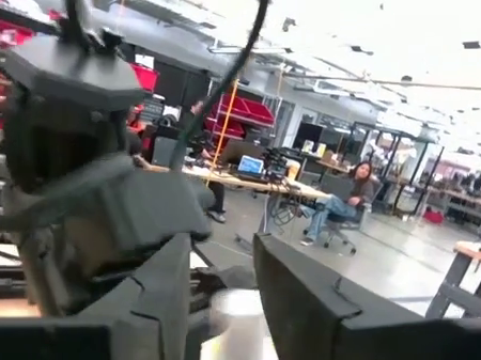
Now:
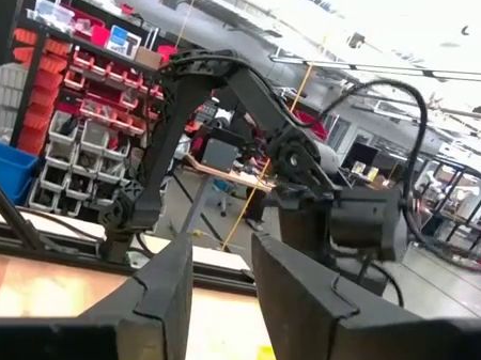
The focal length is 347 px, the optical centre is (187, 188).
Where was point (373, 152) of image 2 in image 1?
[319, 129]
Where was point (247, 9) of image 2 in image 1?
[179, 3]
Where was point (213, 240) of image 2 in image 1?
hidden
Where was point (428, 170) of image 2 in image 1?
[370, 139]
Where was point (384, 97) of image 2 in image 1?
[321, 76]
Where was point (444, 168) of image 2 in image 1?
[383, 135]
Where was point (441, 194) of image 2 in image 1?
[385, 161]
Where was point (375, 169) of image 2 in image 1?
[323, 145]
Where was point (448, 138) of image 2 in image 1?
[383, 107]
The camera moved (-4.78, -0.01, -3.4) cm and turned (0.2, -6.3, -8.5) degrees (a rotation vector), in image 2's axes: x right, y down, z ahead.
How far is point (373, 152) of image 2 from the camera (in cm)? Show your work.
In image 1: (319, 129)
Lens distortion: small
Without the rotation = (319, 129) rotated by (-0.2, 6.3, 8.5) degrees = (372, 151)
Shift in x = 372 - 373 = -1 px, too small to triangulate
Depth by eye ≈ 517.2 cm
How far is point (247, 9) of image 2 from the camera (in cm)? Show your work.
In image 1: (179, 3)
Lens distortion: small
Without the rotation = (179, 3) rotated by (-0.2, 6.3, 8.5) degrees = (245, 7)
Shift in x = 245 - 247 = -2 px, too small to triangulate
Depth by eye ≈ 487.8 cm
